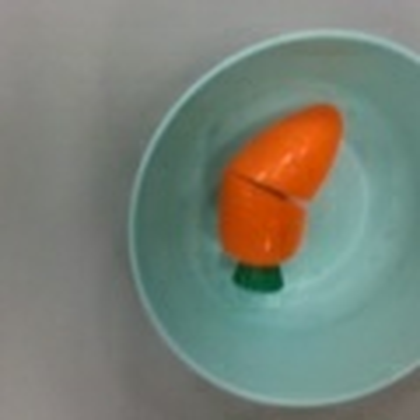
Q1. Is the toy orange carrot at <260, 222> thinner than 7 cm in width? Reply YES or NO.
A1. YES

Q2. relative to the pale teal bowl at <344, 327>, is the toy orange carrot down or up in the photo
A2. up

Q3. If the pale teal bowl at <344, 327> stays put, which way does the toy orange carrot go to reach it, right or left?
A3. right

